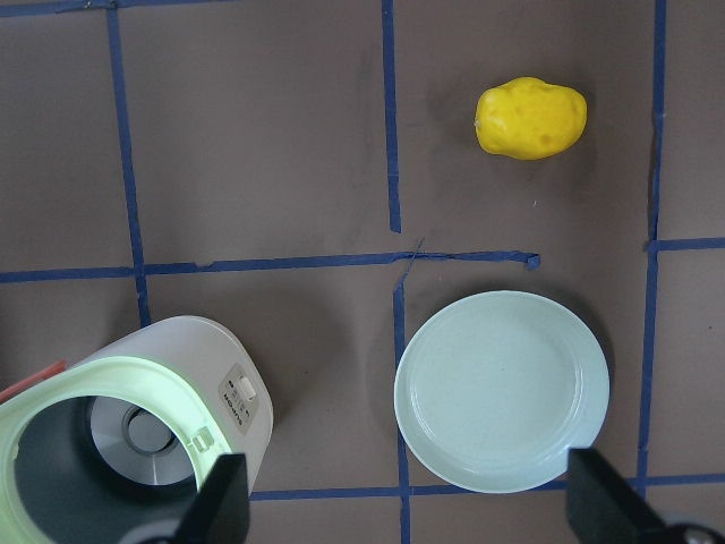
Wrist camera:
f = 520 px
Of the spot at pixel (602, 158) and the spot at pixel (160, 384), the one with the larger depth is the spot at pixel (602, 158).
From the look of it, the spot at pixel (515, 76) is 46 centimeters from the camera.
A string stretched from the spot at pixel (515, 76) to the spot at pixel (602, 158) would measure 11 centimeters.
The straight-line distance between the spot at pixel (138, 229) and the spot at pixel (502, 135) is 34 centimeters.
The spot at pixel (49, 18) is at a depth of 46 centimeters.
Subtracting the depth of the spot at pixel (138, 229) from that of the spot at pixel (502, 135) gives -7 centimeters.
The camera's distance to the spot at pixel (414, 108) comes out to 47 centimeters.
